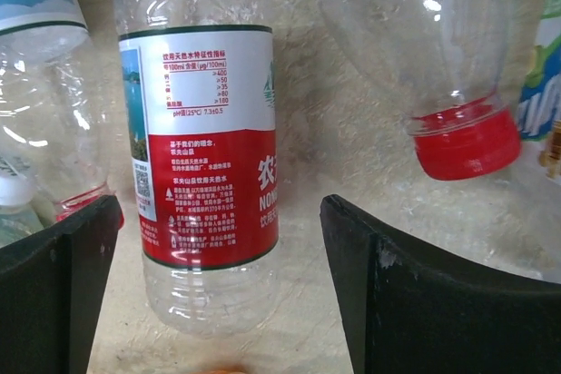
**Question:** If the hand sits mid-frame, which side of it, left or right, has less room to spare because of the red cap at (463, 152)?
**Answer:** right

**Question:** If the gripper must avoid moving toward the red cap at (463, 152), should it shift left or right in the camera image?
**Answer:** left

